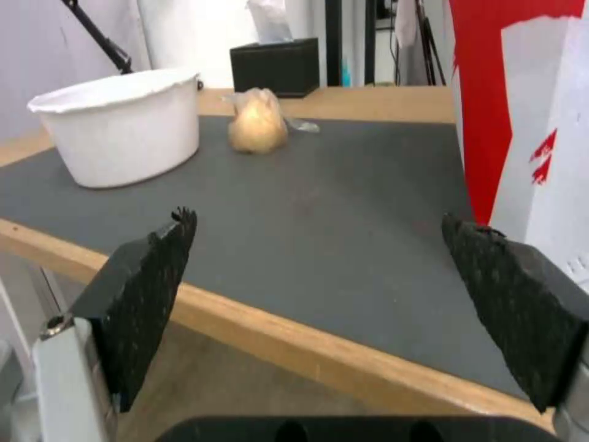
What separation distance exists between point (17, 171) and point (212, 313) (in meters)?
0.539

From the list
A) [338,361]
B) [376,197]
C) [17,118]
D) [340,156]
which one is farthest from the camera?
[17,118]

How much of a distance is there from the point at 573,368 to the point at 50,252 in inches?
17.20

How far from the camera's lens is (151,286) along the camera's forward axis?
90mm

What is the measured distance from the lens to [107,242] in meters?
0.326

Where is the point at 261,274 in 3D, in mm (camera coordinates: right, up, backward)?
(-30, -34, -257)

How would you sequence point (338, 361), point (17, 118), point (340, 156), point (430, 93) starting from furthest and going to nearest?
point (17, 118) → point (430, 93) → point (340, 156) → point (338, 361)

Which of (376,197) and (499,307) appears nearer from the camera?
(499,307)

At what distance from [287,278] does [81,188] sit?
38.4 centimetres

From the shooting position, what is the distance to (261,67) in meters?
0.750

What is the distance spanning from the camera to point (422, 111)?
21.34 inches

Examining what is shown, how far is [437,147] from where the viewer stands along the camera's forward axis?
413 mm

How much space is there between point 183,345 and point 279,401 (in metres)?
0.460

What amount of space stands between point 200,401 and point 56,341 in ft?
3.507

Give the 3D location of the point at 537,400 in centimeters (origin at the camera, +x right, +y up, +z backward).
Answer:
(6.5, -3.6, -7.9)

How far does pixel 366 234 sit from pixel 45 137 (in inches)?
31.42

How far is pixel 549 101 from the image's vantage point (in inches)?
6.08

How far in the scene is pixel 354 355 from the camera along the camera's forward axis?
19.2 cm

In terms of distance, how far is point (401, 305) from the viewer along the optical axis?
214mm

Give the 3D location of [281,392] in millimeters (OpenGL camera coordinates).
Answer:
(-47, -430, -995)

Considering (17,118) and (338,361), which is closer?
(338,361)

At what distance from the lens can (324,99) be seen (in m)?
0.693

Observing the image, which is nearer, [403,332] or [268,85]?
[403,332]
